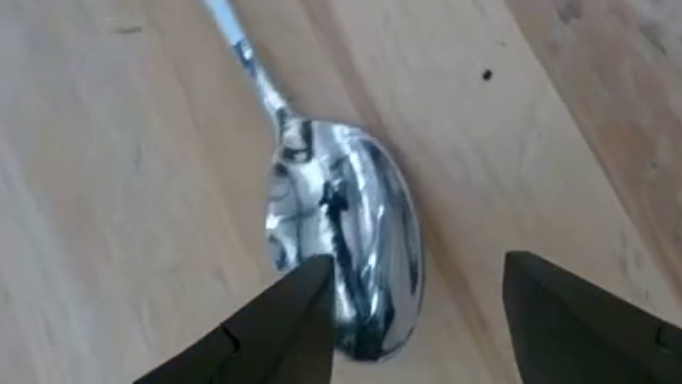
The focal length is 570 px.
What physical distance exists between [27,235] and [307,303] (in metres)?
0.16

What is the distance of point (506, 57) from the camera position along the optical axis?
14.4 centimetres

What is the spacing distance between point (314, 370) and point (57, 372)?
0.15m

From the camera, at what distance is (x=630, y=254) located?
133 millimetres

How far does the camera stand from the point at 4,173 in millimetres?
206

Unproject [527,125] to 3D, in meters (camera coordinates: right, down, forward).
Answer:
(0.047, -0.017, 0.142)

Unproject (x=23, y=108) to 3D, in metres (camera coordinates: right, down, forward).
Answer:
(-0.111, -0.030, 0.203)

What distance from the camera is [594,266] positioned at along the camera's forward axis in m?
0.14

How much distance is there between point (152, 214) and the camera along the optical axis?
0.18 metres

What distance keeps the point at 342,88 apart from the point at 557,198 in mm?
64

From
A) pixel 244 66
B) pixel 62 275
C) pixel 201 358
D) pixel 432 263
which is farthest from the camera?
pixel 62 275

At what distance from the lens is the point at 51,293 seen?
196 millimetres

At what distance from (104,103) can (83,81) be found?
0.01m

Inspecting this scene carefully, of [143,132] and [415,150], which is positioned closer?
[415,150]

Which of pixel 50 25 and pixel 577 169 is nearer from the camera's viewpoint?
pixel 577 169

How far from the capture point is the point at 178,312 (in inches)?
6.99

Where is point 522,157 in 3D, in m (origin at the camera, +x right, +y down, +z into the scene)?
(0.046, -0.009, 0.142)

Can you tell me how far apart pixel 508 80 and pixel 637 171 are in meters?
0.04

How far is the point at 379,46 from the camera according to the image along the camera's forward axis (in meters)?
0.16

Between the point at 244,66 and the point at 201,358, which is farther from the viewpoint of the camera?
the point at 244,66

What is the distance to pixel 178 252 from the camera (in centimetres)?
17.8

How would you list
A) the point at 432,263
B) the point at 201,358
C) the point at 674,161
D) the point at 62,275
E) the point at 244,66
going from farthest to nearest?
the point at 62,275
the point at 244,66
the point at 432,263
the point at 674,161
the point at 201,358

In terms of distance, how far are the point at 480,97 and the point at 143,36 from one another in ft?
0.36
